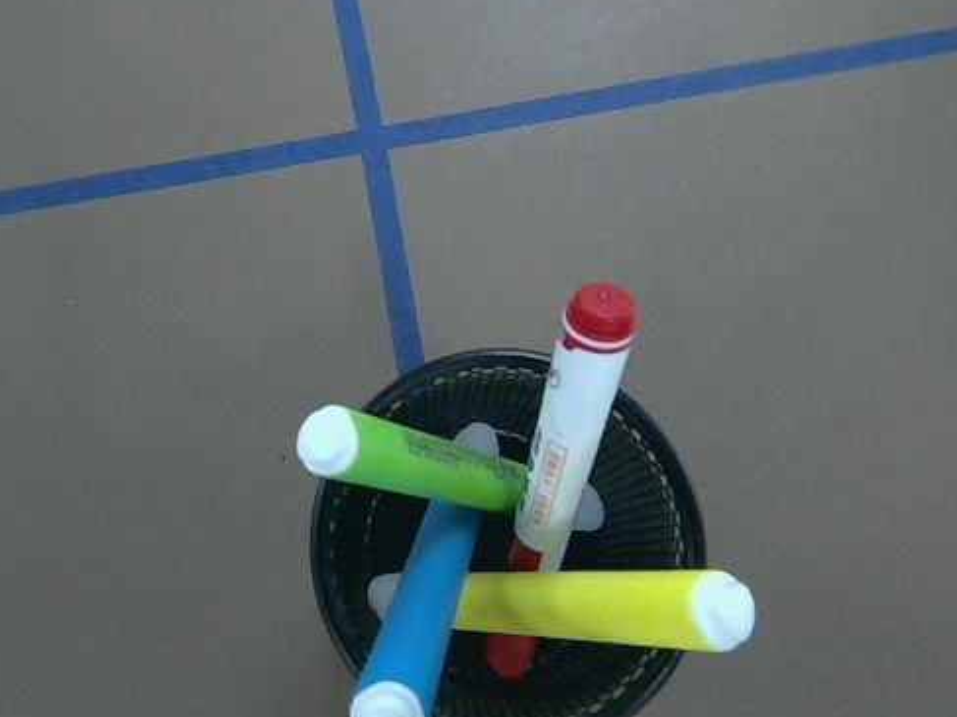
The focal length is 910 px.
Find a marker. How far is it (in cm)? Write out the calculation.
Location: (688, 609)
Edges: (604, 572), (604, 641)
Size in the image = 641 - 572 = 69 px
Actual size ≈ 1.5 cm
Distance from the camera = focal length × actual size / size in the image = 910 × 1.5 / 69 = 19.8 cm
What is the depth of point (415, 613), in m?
0.203
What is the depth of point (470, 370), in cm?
24.8
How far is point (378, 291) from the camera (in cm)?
32.7
